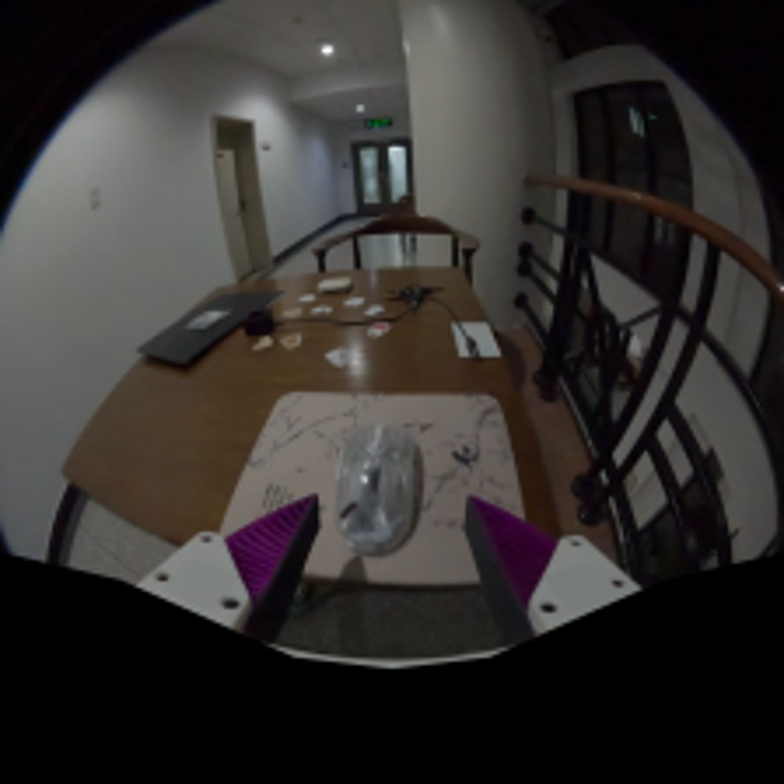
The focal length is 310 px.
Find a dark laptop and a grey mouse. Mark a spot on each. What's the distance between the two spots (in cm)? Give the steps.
Dark laptop: pixel (187, 341), depth ≈ 50.2 cm
Grey mouse: pixel (379, 474), depth ≈ 23.9 cm
Gap across the image ≈ 43.0 cm
Depth gap = 50.2 - 23.9 = 26.3 cm
Straight-line distance = sqrt(gap across the image^2 + depth gap^2) = sqrt(43.0^2 + 26.3^2) = 50.4 cm
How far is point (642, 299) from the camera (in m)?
2.464
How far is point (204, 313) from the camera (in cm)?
60.0
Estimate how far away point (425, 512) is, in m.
0.241
